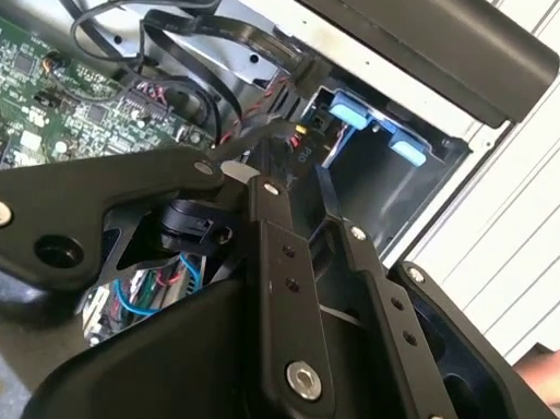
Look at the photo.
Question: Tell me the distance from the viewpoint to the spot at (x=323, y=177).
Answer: 15.3cm

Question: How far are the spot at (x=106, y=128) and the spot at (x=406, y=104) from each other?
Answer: 23.7cm

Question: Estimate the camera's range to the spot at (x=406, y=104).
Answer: 16.9cm

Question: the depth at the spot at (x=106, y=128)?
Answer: 32.1cm

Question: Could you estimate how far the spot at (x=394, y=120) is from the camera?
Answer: 18.5cm

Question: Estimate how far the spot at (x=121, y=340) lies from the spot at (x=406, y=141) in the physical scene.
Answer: 15.0cm

